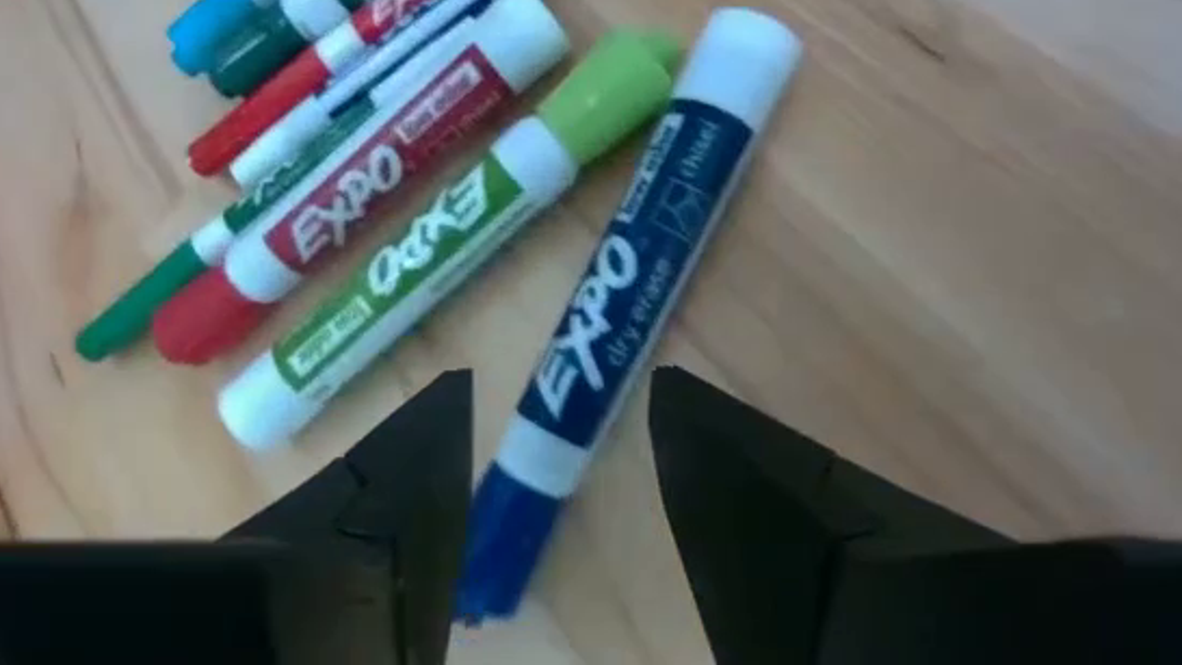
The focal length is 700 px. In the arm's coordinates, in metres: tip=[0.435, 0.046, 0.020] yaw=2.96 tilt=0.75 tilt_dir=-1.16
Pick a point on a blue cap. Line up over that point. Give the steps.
Blue cap: pixel (516, 531)
Where the gripper would land: (603, 410)
Gap right in the picture ≈ -0.018 m
Gap up in the picture ≈ -0.021 m
Picture right, in the arm's axes = (cos(yaw), sin(yaw)) = (cos(2.96), sin(2.96)) = (-0.984, 0.181)
Picture up, in the arm's axes = (-sin(yaw), cos(yaw)) = (-0.181, -0.984)
Move = gap right × picture right + gap up × picture up = -0.018 × (-0.984, 0.181) + (-0.021) × (-0.181, -0.984) = (0.022, 0.017) m
Target = tip + move = (0.435, 0.046) + (0.022, 0.017) = (0.457, 0.063) m
Distance to move = √(0.022² + 0.017²) = 0.028 m
Lined up already (within 0.02 m)? 0.028 ≥ 0.02, so no
